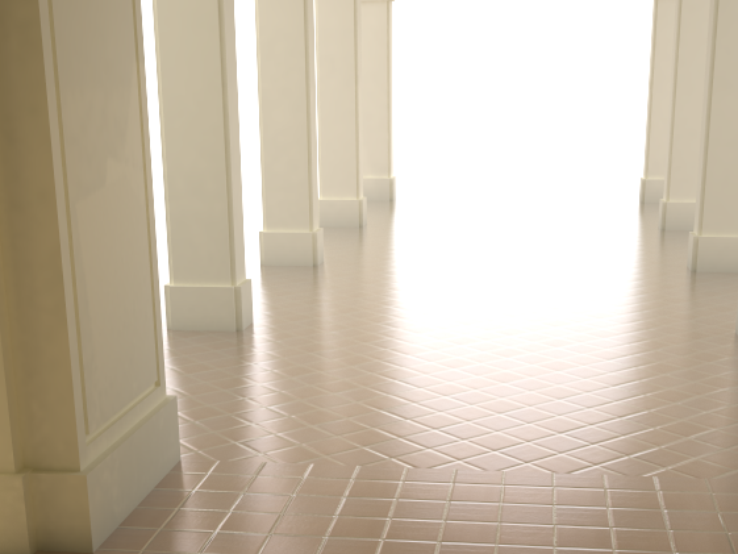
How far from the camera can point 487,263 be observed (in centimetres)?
1475

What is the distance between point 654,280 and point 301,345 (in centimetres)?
500

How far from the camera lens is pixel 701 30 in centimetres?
1724

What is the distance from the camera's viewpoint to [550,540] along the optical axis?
5.87 meters

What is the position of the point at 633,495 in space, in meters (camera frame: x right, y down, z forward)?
(1.52, 1.25, 6.51)

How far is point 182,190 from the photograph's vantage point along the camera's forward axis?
1083 centimetres

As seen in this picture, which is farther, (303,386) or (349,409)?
(303,386)

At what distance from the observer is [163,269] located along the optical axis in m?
14.6

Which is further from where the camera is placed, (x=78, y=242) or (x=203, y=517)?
(x=203, y=517)

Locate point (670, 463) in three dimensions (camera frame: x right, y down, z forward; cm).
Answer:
(187, 116, 704)

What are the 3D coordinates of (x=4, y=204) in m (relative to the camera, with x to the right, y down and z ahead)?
(-1.73, -0.33, 5.58)

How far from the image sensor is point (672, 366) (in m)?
9.46

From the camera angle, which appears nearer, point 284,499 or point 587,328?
point 284,499

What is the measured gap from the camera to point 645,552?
225 inches

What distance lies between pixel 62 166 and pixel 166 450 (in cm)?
205

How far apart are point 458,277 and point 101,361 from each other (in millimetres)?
8129

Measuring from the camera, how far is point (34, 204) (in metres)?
5.55

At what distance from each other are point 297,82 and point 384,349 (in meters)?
5.24

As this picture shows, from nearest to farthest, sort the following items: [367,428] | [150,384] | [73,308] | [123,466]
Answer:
1. [73,308]
2. [123,466]
3. [150,384]
4. [367,428]

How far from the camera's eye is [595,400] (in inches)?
333

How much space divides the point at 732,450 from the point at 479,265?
24.7 feet

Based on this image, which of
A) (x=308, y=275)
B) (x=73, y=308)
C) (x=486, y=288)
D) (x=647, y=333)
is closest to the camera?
(x=73, y=308)

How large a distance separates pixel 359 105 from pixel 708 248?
6463mm
